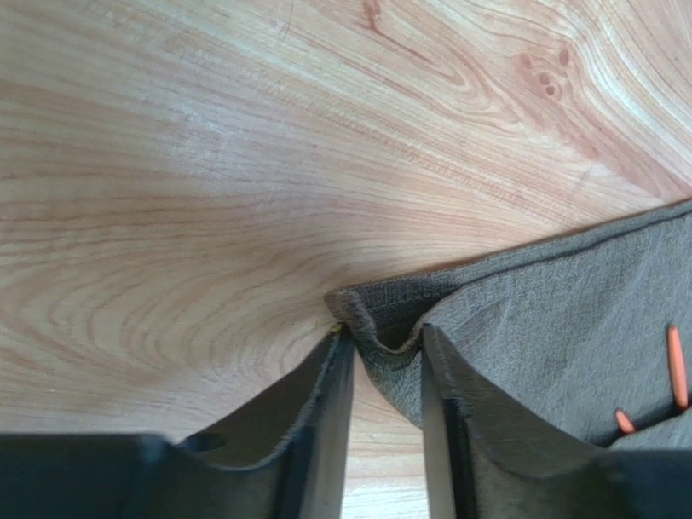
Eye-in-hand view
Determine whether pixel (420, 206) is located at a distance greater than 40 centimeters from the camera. no
